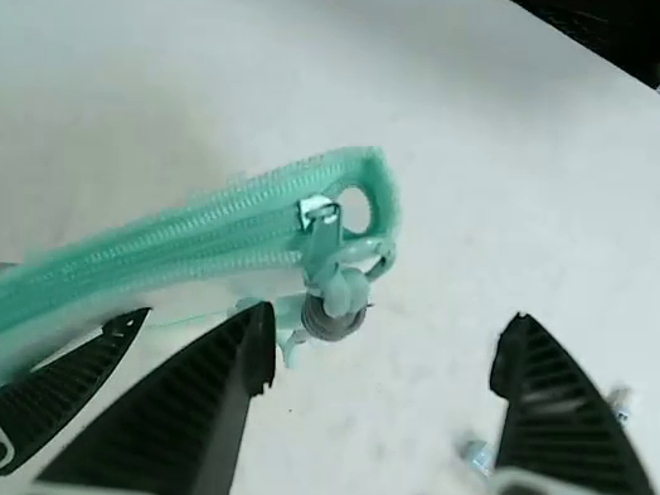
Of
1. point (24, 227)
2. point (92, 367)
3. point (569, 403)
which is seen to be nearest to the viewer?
point (569, 403)

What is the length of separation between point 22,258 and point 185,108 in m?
0.13

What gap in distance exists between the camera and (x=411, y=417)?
34.2 cm

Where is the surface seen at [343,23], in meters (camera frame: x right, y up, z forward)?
(0.009, 0.154, 0.390)

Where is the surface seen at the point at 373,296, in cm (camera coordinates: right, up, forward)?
(2.7, -3.1, 35.4)

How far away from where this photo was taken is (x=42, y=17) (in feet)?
1.20

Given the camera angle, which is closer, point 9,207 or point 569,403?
point 569,403

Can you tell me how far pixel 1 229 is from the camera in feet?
1.08

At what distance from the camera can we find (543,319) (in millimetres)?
369

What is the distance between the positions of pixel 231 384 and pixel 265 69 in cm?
30.5

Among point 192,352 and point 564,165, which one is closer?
point 192,352

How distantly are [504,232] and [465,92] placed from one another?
101mm

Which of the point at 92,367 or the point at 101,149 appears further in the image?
the point at 101,149

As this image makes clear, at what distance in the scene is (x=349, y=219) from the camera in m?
0.36

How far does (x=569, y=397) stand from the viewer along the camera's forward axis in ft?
0.33

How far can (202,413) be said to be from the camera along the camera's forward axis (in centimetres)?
10.0

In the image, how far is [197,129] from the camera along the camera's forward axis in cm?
36.2

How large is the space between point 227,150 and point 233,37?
0.08m

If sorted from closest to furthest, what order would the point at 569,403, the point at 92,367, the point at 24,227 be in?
1. the point at 569,403
2. the point at 92,367
3. the point at 24,227

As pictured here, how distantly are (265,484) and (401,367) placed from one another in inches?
4.09

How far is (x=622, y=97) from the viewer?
0.41 m

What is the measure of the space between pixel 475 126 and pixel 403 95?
0.177 feet

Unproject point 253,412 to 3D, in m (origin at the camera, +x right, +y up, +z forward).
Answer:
(-0.044, -0.095, 0.328)
